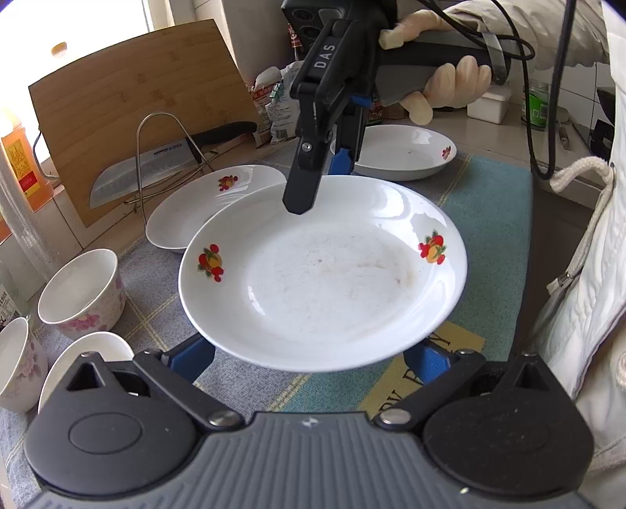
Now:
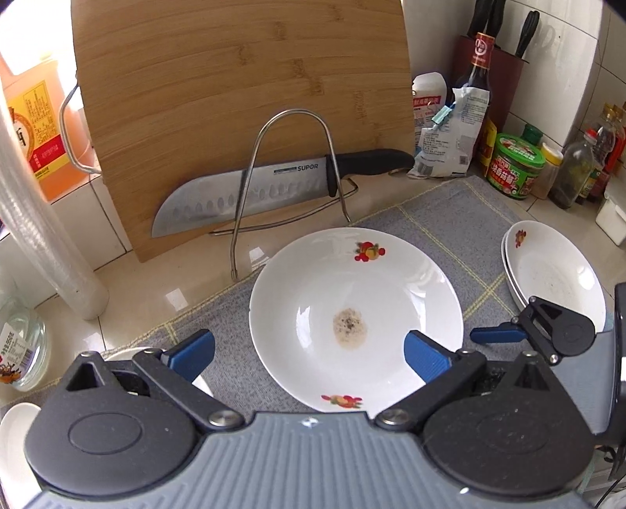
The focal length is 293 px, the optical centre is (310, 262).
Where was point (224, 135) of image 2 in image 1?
[122, 142]
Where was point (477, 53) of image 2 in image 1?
[293, 38]
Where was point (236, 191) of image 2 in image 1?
[134, 171]
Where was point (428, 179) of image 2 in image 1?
[286, 140]
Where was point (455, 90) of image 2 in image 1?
[281, 71]
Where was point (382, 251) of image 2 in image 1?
[236, 178]
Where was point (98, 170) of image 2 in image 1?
[57, 177]
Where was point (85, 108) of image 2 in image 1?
[47, 144]
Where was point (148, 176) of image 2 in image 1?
[84, 173]
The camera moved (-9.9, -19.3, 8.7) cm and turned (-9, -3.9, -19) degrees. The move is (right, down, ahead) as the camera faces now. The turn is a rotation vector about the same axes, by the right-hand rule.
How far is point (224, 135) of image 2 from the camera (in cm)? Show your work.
In image 1: (122, 142)
Lens distortion: too large to triangulate
Depth ≈ 22.2 cm
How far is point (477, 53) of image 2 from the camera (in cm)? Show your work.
In image 1: (293, 38)
Lens distortion: too large to triangulate
Depth ≈ 30.4 cm
